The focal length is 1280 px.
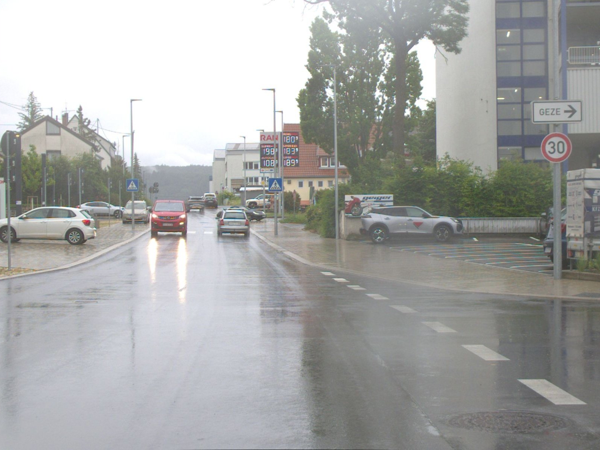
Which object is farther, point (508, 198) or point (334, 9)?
point (334, 9)

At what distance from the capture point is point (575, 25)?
60.8m

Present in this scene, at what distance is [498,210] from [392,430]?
50.0 m

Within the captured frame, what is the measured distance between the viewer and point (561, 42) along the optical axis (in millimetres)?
65881

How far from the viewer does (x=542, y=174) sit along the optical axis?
58.0m

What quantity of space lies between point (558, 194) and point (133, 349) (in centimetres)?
3216

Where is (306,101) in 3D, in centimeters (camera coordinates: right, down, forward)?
(35, -693, 7251)

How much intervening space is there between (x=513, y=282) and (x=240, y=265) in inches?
1682

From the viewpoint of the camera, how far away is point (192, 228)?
6844 centimetres

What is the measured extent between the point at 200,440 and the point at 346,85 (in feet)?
210

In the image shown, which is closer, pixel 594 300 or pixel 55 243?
pixel 594 300

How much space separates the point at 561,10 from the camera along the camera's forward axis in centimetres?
6585

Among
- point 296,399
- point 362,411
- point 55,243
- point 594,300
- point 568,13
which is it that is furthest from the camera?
point 296,399

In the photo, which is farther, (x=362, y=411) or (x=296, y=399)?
(x=296, y=399)

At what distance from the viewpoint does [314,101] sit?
2861 inches

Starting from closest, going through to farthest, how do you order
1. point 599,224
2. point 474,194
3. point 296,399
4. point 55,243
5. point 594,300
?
point 594,300
point 599,224
point 55,243
point 474,194
point 296,399

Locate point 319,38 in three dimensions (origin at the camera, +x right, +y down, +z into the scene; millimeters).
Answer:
(1091, -10251, 71006)

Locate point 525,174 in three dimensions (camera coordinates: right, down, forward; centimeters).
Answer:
(1015, -227, 5786)

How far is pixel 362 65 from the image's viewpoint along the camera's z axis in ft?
230

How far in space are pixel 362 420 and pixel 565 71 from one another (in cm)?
5882

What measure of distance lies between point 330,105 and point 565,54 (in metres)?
13.2

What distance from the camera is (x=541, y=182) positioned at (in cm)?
5775

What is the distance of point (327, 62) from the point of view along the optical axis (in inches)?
2796
